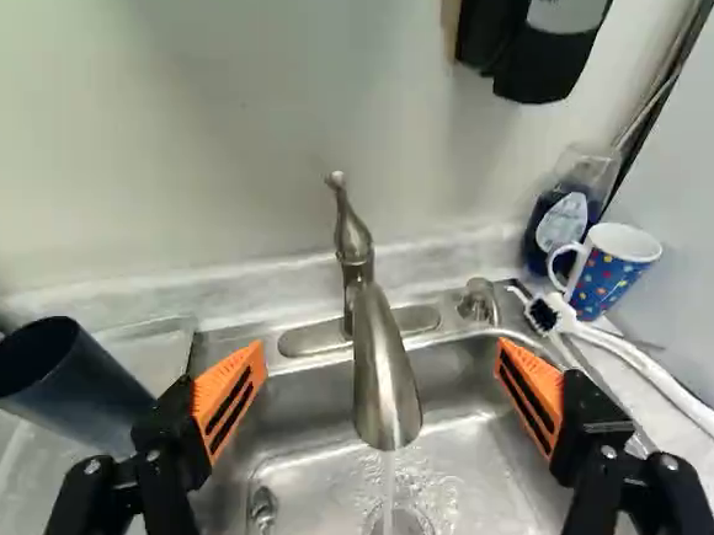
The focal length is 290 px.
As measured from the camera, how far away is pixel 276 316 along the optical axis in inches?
20.09

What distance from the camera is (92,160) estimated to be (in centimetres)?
36.1

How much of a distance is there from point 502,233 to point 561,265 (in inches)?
4.28

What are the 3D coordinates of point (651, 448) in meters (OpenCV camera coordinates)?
(0.363, 0.223, 0.317)

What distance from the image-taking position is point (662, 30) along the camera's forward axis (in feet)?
1.169

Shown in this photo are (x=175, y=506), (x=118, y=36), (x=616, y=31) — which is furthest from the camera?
(x=616, y=31)

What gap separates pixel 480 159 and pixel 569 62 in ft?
0.547

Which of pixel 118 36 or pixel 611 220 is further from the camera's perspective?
pixel 611 220

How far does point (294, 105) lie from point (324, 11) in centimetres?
9.3

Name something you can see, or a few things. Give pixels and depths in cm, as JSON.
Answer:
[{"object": "faucet", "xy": [385, 379], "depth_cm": 20.3}, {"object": "soap bottle", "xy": [560, 221], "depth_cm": 44.0}, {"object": "dotted mug", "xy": [603, 274], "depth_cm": 39.3}, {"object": "brush", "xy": [648, 369], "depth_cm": 37.9}]

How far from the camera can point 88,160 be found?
1.182 feet

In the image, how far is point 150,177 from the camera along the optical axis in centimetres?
38.3

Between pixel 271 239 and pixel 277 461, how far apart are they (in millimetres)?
371

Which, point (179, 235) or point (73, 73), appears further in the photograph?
point (179, 235)

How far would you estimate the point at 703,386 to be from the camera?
336 millimetres

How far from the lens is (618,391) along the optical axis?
37.1cm

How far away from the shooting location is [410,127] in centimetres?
39.2

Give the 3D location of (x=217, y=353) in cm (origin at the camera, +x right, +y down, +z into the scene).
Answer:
(-21.5, 13.5, 46.3)
